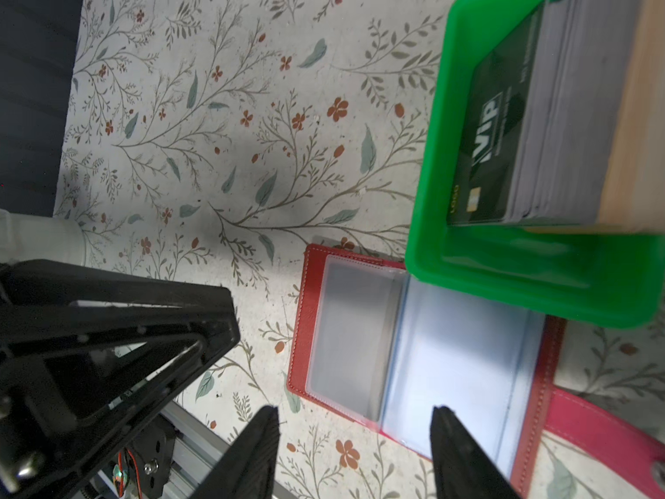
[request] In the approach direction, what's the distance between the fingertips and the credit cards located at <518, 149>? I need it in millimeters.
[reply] 62 mm
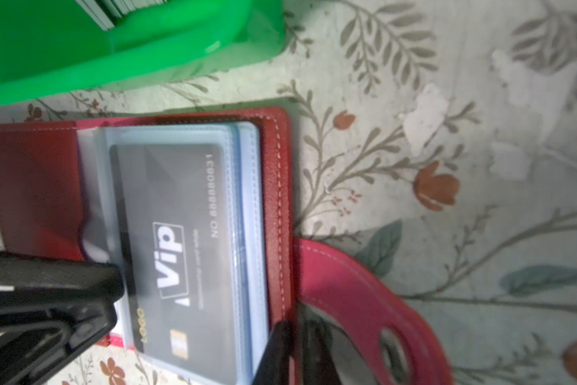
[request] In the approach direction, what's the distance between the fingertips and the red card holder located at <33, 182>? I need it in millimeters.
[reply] 56 mm
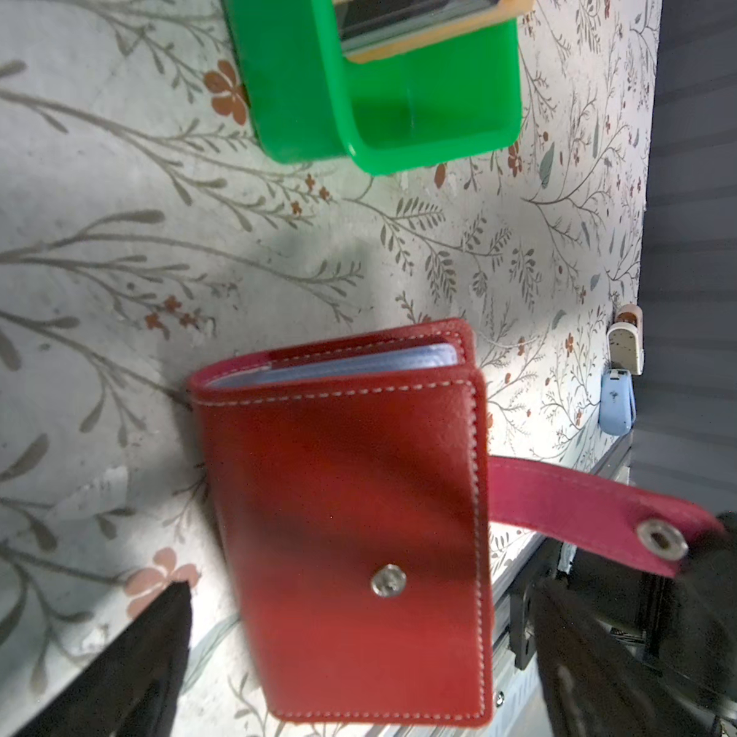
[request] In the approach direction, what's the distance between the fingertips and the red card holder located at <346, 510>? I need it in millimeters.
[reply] 15 mm
